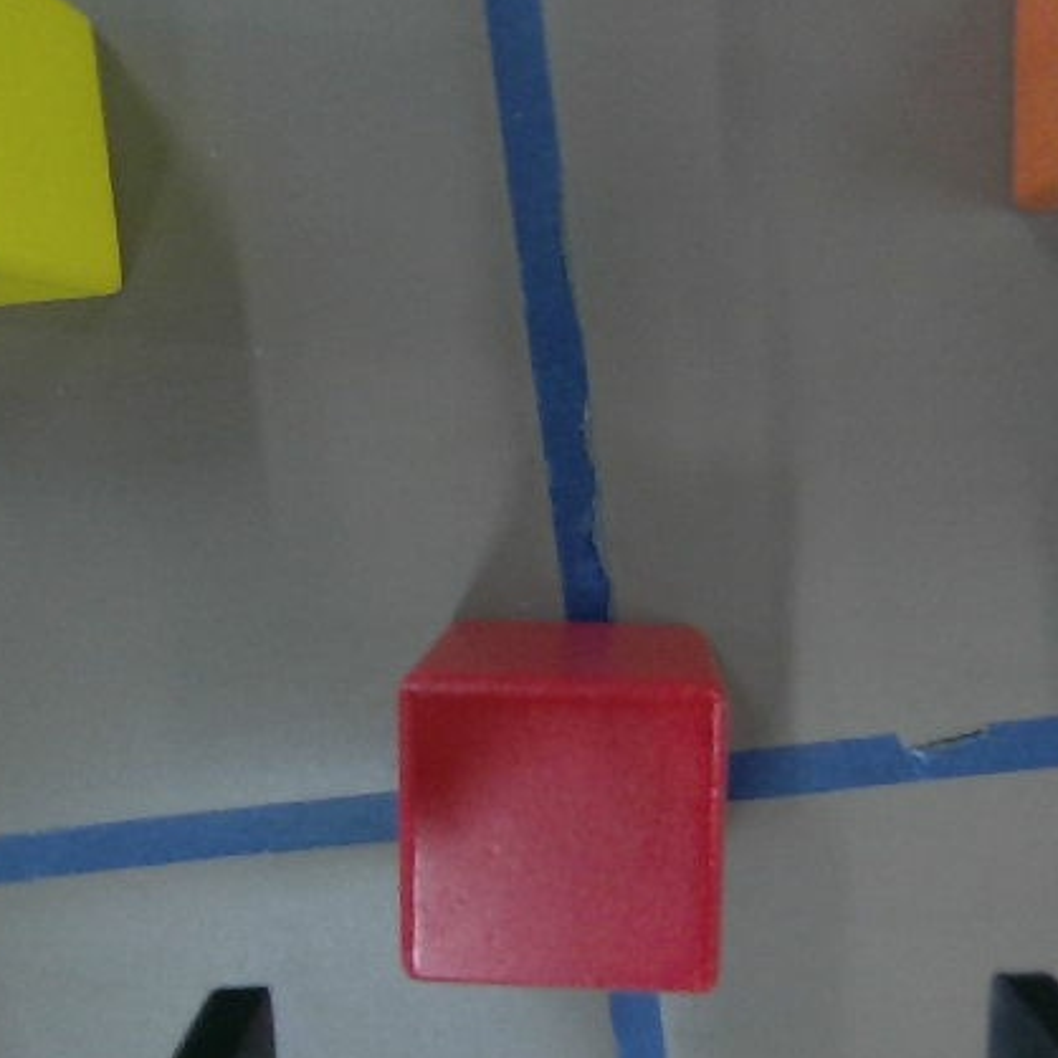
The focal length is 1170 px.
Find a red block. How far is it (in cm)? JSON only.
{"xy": [563, 745], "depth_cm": 16.7}
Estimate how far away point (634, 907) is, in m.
0.169
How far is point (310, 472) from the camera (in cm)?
21.2
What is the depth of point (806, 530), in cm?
20.8
